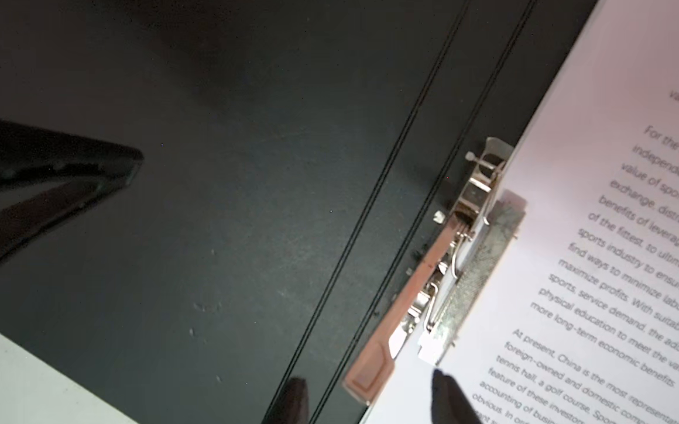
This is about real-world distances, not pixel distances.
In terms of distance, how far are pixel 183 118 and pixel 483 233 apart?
0.129m

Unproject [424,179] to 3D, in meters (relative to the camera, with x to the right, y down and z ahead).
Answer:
(0.033, -0.012, 0.149)

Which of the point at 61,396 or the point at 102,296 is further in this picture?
the point at 61,396

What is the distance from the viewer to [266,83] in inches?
6.07

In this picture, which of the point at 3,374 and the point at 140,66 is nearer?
the point at 140,66

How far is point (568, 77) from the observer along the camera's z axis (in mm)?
126

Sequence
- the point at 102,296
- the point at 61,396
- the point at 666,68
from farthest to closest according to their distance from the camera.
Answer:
the point at 61,396
the point at 102,296
the point at 666,68

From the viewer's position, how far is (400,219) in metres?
0.156

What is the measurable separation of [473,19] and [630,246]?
0.308ft

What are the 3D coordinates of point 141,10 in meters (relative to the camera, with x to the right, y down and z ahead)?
(-0.080, -0.077, 0.159)

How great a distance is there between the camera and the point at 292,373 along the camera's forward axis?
18.9 centimetres

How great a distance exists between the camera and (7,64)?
182mm

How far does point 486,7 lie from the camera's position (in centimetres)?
12.7

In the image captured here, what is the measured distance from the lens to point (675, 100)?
0.392 ft

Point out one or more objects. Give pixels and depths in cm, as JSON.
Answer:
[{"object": "metal clip", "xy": [449, 258], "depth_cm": 15.2}]

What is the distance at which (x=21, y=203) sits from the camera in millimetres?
121

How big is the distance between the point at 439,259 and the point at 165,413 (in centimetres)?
16.2

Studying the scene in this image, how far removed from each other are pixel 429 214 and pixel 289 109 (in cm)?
6.7
